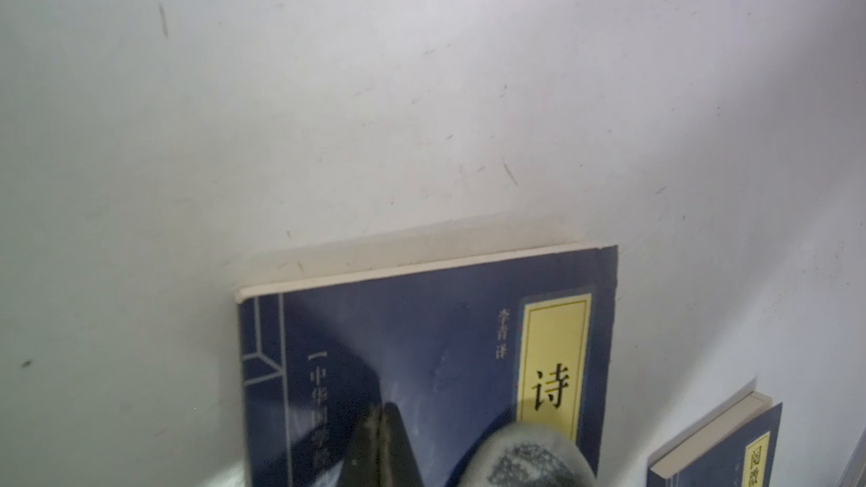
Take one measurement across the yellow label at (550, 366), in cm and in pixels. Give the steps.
Actual span: about 4.4 cm
Opposite edges: (545, 424), (558, 298)
Apparent span = sqrt((558 - 545)^2 + (424 - 298)^2) = 127 px
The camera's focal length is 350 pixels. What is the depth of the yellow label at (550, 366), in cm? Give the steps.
Distance = focal length * actual span / apparent span = 350 * 4.4 / 127 = 12.1 cm
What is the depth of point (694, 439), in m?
0.190
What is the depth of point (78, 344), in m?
0.067
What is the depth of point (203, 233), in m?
0.074
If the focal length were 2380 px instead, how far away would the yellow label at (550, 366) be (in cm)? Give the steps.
Distance = focal length * actual span / apparent span = 2380 * 4.4 / 127 = 82.5 cm
